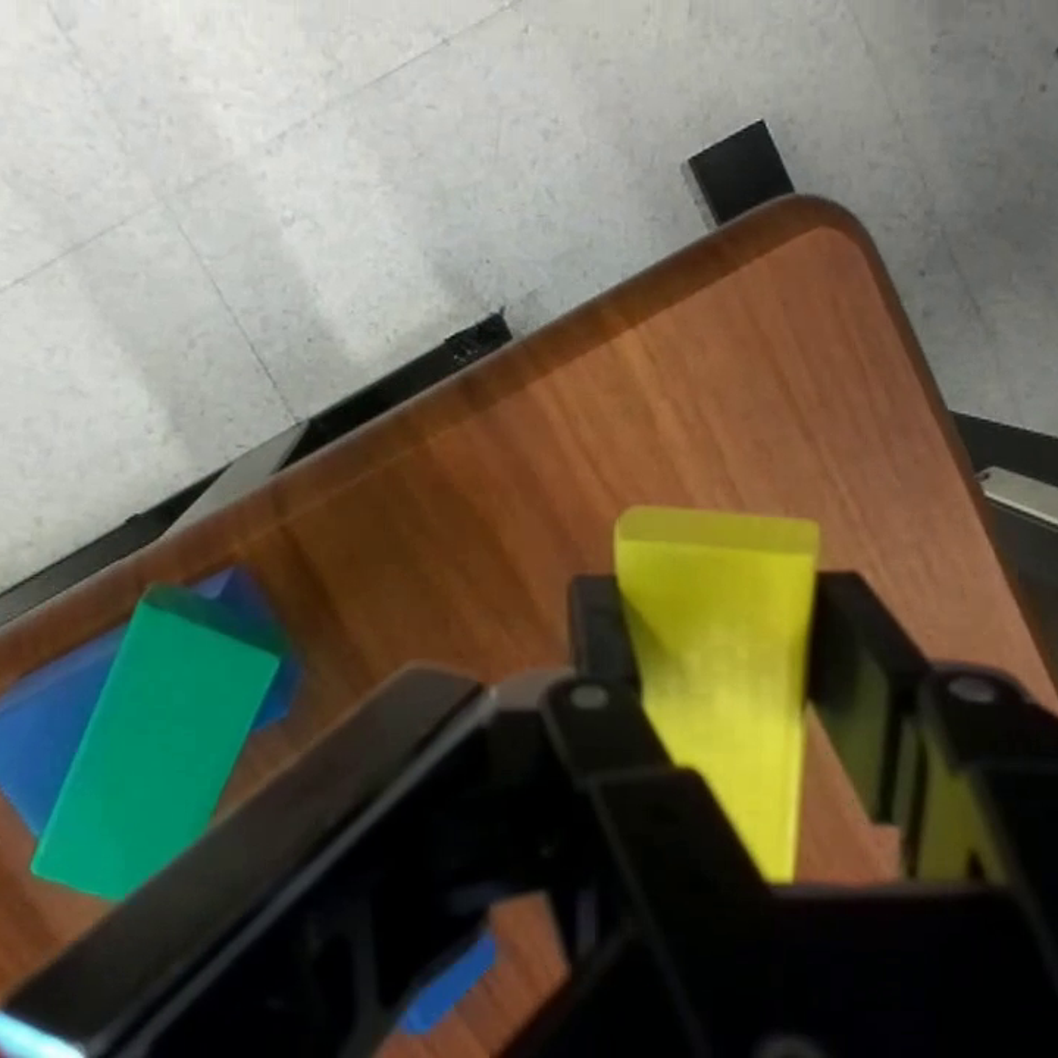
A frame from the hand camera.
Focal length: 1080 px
Find the true width of the green block at [185, 688]. Use inches. Answer in a sentence.
The physical width of the green block at [185, 688] comes out to 1.0 in.
Compare the lime-yellow bar at [714, 570] with the green block at [185, 688]: which one is closer to the camera? Answer in a sentence.
Checking the lime-yellow bar at [714, 570] against the green block at [185, 688], the one with less depth is the lime-yellow bar.
how big is the green block at [185, 688] lengthwise
Use inches. Answer in a sentence.
End to end, the green block at [185, 688] spans about 2.2 in.
